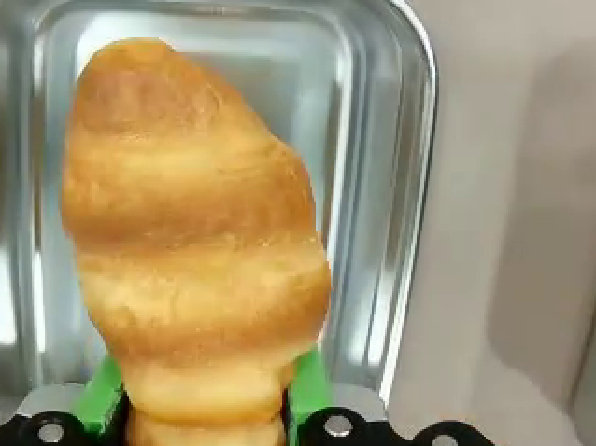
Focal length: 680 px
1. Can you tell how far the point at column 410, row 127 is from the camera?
Somewhere near 18.1 centimeters.
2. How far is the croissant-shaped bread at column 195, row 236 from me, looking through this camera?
Around 10.8 centimeters.
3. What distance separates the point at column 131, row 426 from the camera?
11.6 centimeters.
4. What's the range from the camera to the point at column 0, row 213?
Maybe 19.5 centimeters.
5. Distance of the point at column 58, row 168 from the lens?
About 21.3 centimeters.
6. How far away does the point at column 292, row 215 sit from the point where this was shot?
Somewhere near 11.6 centimeters.
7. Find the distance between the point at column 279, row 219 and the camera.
About 11.4 centimeters from the camera.
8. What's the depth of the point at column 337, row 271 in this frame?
23.4 centimeters or so.
